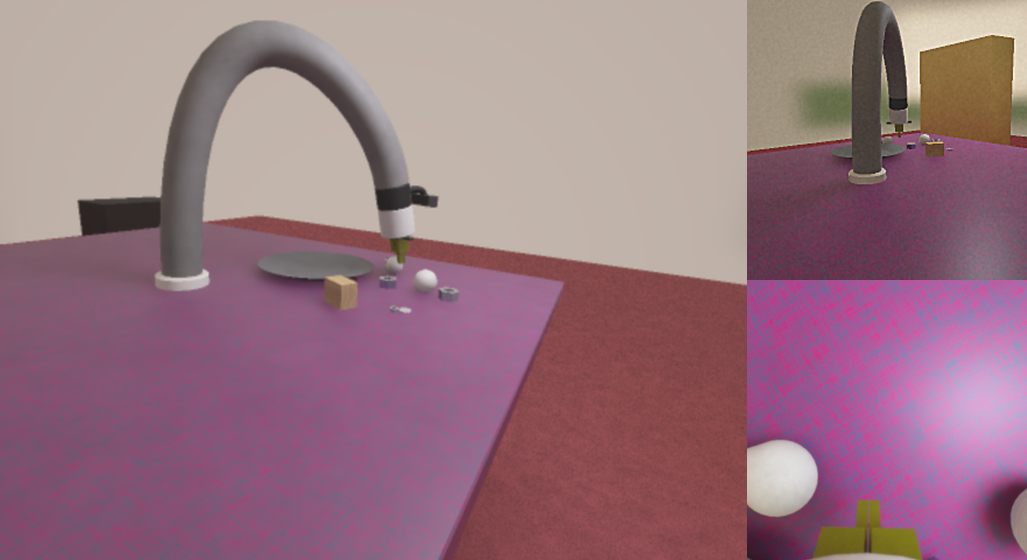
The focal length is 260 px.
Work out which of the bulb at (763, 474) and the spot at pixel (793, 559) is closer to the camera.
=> the bulb at (763, 474)
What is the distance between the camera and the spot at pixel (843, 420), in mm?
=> 148 millimetres
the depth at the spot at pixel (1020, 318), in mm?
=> 156 millimetres
